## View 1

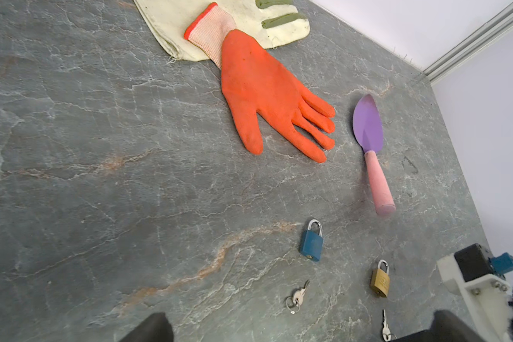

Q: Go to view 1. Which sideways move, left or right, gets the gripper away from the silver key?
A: left
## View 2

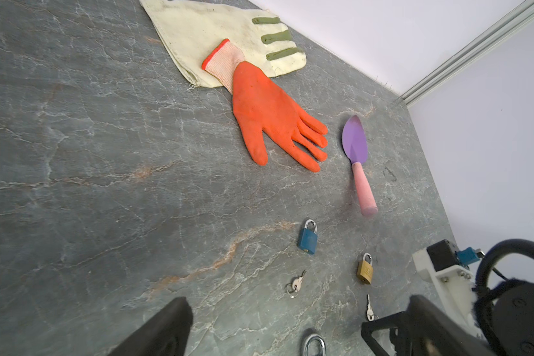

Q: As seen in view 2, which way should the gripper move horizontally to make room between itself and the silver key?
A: left
